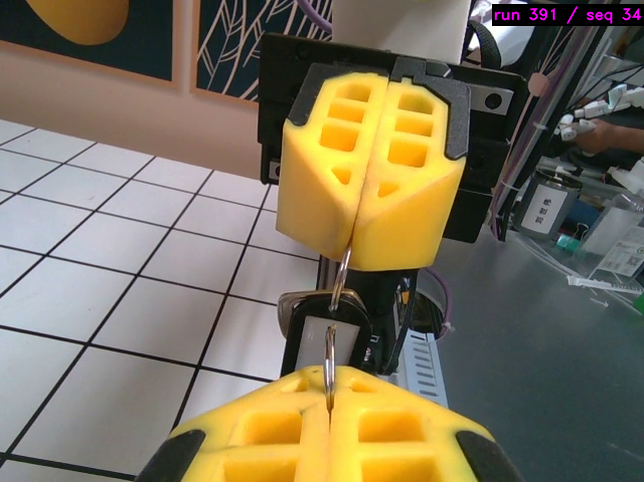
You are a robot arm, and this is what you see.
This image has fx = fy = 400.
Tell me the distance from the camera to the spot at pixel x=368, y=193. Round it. About 9 centimeters
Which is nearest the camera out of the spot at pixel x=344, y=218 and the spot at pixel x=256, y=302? The spot at pixel x=344, y=218
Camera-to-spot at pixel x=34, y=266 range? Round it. About 41 centimeters
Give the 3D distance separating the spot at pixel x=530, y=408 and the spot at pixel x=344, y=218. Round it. About 41 centimeters
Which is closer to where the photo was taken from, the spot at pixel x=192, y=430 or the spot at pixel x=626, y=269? The spot at pixel x=192, y=430
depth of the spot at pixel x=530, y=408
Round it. About 40 centimeters
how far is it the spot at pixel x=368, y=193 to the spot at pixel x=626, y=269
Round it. About 73 centimeters
